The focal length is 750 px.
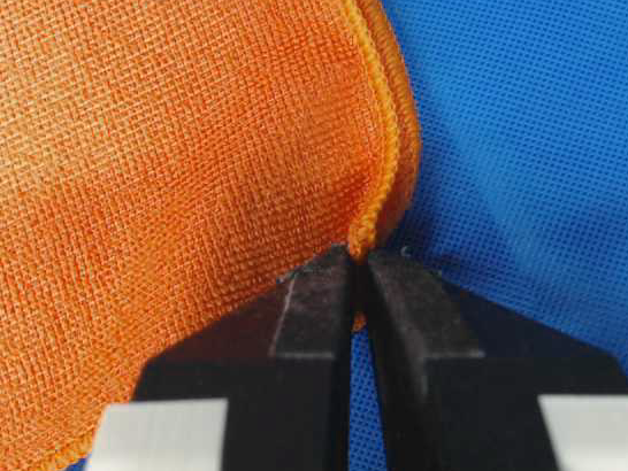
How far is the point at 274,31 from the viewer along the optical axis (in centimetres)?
17.7

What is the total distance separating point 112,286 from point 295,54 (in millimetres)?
69

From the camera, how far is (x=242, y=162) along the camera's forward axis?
0.569ft

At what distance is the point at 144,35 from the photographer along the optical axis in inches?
6.97

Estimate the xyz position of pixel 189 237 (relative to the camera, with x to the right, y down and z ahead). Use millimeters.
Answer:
(-29, 0, 173)

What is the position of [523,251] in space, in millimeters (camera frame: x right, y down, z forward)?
(46, 3, 164)

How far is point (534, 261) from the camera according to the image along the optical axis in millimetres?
164

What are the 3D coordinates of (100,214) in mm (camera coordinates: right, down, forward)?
(-50, -5, 176)

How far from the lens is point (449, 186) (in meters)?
0.167

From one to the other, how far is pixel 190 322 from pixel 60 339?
0.102 ft

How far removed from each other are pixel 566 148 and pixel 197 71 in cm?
8.6

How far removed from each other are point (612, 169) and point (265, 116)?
7.9cm

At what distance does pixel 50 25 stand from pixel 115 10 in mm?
16

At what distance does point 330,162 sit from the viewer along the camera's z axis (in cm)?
17.4

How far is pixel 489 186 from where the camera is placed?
6.53 inches

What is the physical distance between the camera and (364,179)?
0.174 meters

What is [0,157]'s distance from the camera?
0.176 m

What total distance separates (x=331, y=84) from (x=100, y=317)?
0.077m
